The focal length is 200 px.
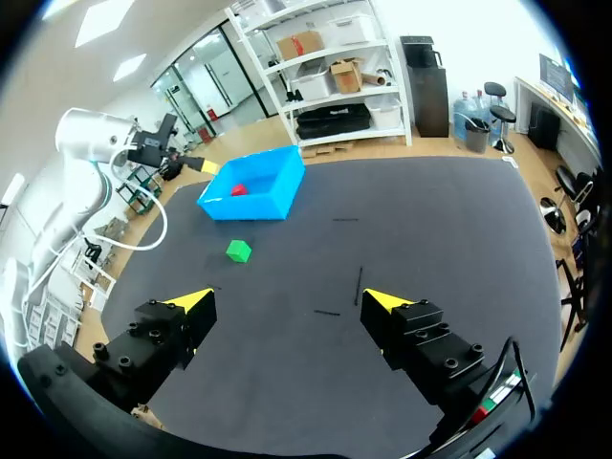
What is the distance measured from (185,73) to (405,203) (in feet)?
15.500

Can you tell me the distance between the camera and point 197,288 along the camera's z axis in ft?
1.211

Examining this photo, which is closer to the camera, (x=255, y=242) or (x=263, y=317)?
(x=263, y=317)

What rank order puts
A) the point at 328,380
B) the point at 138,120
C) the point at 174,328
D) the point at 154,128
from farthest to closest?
the point at 154,128 > the point at 138,120 > the point at 328,380 > the point at 174,328

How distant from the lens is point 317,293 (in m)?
0.277

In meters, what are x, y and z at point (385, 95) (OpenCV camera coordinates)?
(0.838, -1.185, 1.467)

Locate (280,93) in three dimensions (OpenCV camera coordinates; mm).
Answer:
(-248, -2193, 2917)

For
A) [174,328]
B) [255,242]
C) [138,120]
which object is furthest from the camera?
[138,120]

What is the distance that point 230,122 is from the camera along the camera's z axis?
12.065 feet

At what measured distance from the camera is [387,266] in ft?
0.857

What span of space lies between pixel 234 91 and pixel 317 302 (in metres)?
4.127

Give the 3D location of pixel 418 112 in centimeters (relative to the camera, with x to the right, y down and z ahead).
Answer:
(109.6, -98.6, 136.1)

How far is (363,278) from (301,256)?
0.110 m

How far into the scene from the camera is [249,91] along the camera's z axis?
10.392 feet

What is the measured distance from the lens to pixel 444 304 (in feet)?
0.624

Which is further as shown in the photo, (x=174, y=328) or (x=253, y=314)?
(x=253, y=314)

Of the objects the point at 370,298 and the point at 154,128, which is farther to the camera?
the point at 154,128

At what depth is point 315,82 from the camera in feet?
4.345

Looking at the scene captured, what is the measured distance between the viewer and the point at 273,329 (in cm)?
26.3

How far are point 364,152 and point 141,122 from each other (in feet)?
14.595

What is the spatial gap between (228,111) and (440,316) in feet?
14.459

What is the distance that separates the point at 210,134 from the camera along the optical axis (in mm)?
3835

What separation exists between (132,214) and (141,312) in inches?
193.77
